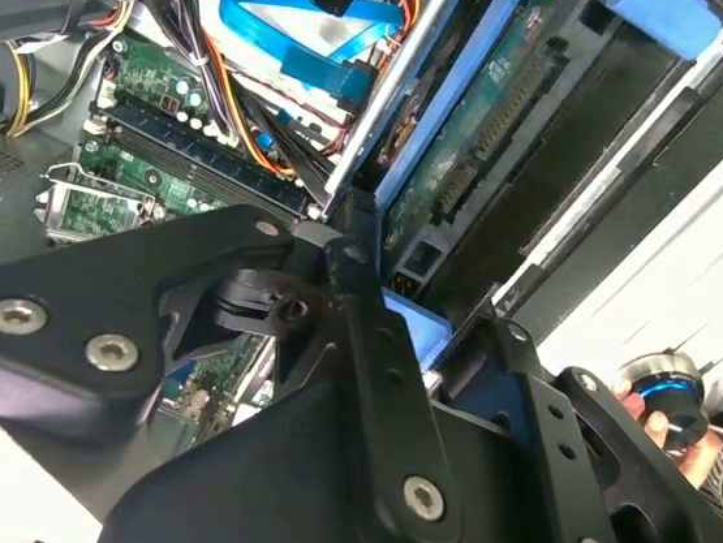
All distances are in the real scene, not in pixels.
How far are the spot at (304, 270) and the spot at (99, 153) from each other? Reply in plain English. Answer: Best guess: 29.8 centimeters.
What is the distance between the camera and the spot at (99, 153)? Reply in plain English. Answer: The spot at (99, 153) sits about 34.7 centimeters away.
The spot at (127, 301) is it farther from camera than the spot at (304, 270)? Answer: no
Given the spot at (444, 343) and the spot at (47, 266), return the one closer to the camera. Reply in plain English. Answer: The nearer one is the spot at (47, 266).
What depth would a depth sensor at the camera report for the spot at (218, 439)? Reply in plain English. Answer: Roughly 6.8 centimeters from the viewpoint.
Can you tell how far the spot at (291, 517) is from the camera? Reply in plain English. Answer: Estimated at 6.1 centimeters.
